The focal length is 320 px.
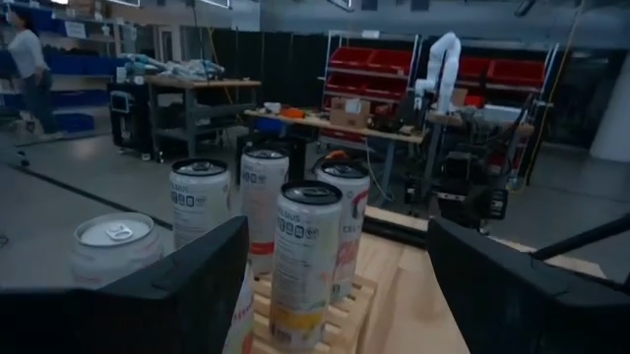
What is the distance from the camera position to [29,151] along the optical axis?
3775mm

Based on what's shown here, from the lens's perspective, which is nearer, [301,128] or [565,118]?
[301,128]

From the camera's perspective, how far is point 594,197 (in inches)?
159.75

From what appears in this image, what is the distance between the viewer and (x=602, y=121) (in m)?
4.383

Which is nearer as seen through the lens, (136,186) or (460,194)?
(460,194)

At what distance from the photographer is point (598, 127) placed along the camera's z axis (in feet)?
14.583

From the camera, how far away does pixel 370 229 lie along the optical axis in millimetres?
906

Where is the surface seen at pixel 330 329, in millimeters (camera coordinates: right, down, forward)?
(14, 156, 330)

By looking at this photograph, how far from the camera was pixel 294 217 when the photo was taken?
10.09 inches

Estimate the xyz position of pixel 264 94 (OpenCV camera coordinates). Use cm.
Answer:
(-72.8, -117.8, 439.8)

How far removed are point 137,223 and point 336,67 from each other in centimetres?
412.3

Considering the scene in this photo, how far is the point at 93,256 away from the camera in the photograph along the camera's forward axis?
0.229 meters

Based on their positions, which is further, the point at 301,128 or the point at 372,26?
the point at 372,26

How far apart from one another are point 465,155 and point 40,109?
220.97 inches

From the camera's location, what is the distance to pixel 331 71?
4159 millimetres

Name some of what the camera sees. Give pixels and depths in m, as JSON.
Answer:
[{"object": "cans", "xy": [306, 245], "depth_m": 0.258}]

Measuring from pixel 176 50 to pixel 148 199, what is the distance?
2688mm

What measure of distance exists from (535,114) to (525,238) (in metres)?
1.819
